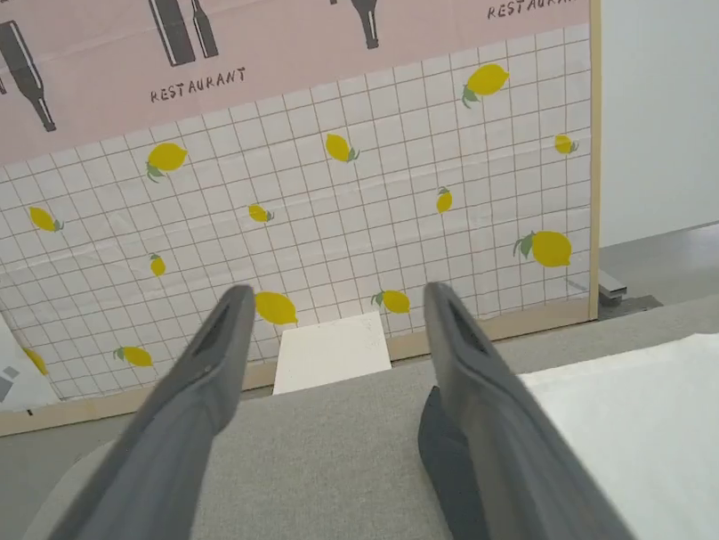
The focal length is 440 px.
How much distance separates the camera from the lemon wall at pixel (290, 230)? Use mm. 861
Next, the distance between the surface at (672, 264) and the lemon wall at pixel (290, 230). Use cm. 96.6
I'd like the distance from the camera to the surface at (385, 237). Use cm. 88.9
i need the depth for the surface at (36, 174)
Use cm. 76.1
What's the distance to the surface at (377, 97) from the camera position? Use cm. 77.6
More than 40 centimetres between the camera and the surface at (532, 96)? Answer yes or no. yes
